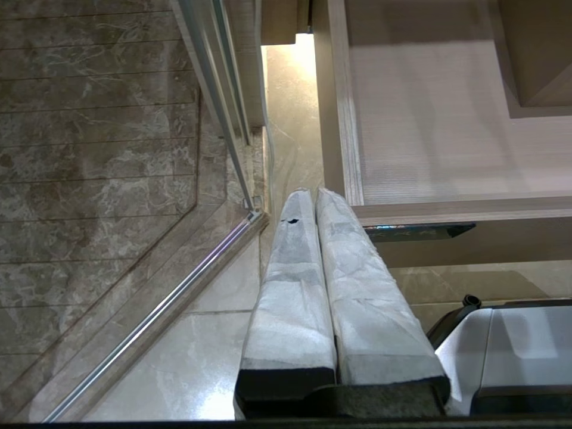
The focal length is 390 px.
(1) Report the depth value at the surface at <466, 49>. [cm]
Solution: 33
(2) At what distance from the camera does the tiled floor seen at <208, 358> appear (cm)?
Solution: 40
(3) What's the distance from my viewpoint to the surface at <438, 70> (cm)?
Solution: 32
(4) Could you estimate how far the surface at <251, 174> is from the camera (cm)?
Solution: 44
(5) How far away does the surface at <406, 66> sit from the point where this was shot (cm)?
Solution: 32
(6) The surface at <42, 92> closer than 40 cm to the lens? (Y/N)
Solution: N
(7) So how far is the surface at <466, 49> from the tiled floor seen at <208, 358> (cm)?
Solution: 37
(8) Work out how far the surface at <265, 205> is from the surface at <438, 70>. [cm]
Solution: 21
